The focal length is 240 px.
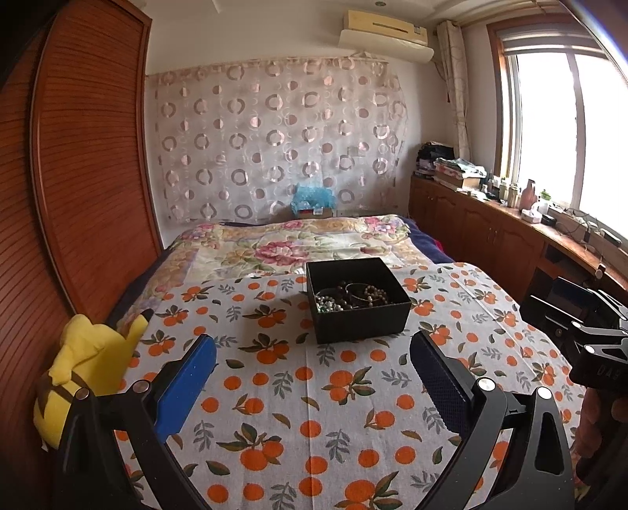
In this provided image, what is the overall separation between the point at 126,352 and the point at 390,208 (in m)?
2.307

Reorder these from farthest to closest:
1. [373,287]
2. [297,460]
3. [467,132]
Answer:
1. [467,132]
2. [373,287]
3. [297,460]

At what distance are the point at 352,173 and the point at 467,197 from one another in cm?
103.5

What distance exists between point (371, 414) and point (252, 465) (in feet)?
0.441

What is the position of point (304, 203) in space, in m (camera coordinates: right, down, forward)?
(-0.079, -0.557, 2.069)

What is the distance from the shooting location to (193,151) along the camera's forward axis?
1.728 metres

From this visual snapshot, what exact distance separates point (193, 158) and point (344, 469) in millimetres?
2226

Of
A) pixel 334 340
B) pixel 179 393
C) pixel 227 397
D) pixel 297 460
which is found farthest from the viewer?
pixel 334 340

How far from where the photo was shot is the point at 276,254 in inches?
46.12

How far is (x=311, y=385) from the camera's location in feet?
0.839

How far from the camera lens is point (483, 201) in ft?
4.259

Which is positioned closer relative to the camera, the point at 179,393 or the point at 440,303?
the point at 179,393

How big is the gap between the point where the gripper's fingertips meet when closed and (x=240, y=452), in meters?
0.171

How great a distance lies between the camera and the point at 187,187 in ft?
6.137

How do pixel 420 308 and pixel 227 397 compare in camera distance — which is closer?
pixel 227 397

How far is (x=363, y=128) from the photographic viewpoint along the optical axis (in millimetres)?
1844

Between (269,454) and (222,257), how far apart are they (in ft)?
3.556

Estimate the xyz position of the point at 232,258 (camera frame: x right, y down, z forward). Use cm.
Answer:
(-40.1, -4.2, 114.7)

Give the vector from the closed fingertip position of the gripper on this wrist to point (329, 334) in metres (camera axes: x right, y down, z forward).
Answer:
(0.021, 0.052, 0.172)

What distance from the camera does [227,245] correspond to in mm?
1260

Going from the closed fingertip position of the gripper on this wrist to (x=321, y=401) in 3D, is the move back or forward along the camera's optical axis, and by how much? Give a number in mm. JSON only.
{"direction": "forward", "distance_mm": 105}

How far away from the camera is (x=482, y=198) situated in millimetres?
1345

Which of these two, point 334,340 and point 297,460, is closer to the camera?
point 297,460

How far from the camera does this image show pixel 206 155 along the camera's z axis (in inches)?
69.81

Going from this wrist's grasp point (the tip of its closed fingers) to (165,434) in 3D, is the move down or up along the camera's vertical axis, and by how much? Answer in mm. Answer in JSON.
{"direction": "down", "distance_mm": 21}

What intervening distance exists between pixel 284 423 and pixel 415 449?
139 millimetres

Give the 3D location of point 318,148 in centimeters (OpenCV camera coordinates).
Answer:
(4.4, -102.7, 192.6)
